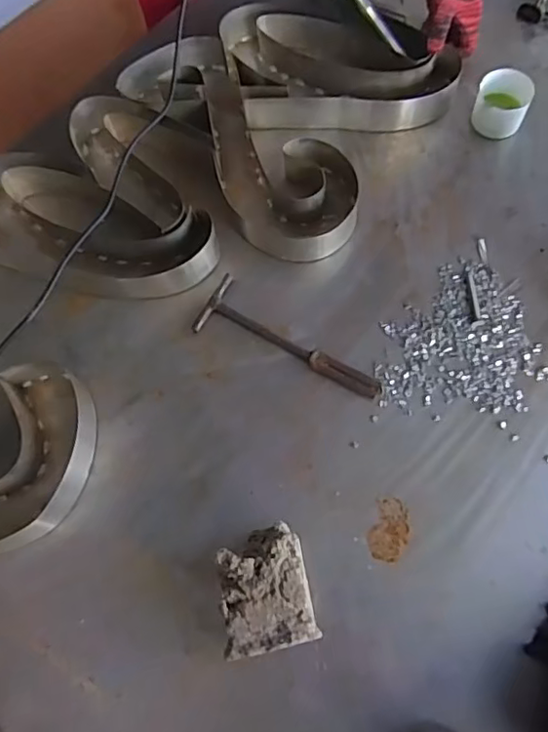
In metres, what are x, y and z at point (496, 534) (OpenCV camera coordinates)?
(0.225, 0.169, 0.582)

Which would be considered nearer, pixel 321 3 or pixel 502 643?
pixel 502 643

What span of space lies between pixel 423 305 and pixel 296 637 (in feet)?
1.245

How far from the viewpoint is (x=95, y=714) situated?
55.5 centimetres

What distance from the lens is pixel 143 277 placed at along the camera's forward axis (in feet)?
2.338

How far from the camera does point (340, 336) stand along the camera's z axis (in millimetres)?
667

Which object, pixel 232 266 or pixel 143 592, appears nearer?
pixel 143 592

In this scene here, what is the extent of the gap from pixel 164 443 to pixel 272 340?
0.546ft

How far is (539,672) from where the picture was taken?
527mm

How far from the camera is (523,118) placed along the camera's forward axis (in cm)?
74.4

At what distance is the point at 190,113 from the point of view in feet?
2.398

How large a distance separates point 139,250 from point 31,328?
15.8 cm

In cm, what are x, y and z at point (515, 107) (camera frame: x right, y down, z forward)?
(31.1, -33.2, 73.3)

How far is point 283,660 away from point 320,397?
0.261m

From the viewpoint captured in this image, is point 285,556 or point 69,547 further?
point 69,547

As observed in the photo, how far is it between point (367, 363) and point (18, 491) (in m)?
0.406

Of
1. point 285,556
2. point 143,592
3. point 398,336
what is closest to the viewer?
point 285,556

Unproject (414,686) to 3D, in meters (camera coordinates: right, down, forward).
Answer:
(0.132, 0.299, 0.544)

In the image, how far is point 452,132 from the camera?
2.529 feet

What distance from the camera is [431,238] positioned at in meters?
0.704

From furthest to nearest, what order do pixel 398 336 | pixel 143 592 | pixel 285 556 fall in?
pixel 398 336 > pixel 143 592 > pixel 285 556

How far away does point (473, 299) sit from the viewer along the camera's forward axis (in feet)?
2.197

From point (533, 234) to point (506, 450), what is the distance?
27.1cm
